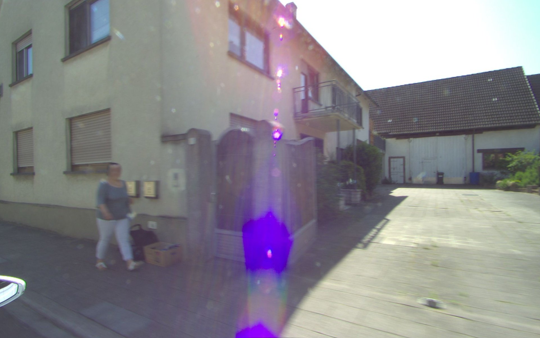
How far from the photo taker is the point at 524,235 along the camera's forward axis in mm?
5799

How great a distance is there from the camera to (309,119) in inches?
360

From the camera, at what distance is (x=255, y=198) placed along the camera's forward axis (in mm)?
3824

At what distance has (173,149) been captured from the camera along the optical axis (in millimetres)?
4796

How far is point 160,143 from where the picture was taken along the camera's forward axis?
4.99 m

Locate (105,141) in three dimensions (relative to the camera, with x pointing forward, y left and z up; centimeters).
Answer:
(612, 363, 59)

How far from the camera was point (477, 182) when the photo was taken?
20.2 metres

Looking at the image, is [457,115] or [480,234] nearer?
[480,234]

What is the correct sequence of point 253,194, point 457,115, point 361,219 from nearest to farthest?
1. point 253,194
2. point 361,219
3. point 457,115

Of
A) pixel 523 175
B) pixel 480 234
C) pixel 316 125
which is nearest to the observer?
pixel 480 234

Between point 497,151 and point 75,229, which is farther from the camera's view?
point 497,151

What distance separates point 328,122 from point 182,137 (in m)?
6.07

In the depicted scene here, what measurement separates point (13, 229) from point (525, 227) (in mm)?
13188

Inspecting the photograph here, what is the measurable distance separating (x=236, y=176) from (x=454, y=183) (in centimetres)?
2271

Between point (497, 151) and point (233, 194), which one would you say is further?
point (497, 151)

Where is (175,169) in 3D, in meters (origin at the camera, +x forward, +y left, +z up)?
(4.79, 1.64, -0.02)

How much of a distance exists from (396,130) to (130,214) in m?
23.3

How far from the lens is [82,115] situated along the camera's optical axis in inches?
256

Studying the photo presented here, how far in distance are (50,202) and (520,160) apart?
78.3 ft

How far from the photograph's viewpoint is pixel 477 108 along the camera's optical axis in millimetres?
21851

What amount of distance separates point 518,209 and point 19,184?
54.1 feet

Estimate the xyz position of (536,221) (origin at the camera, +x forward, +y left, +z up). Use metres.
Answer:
(7.34, -7.09, -1.35)

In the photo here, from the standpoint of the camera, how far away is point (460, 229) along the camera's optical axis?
6547 mm
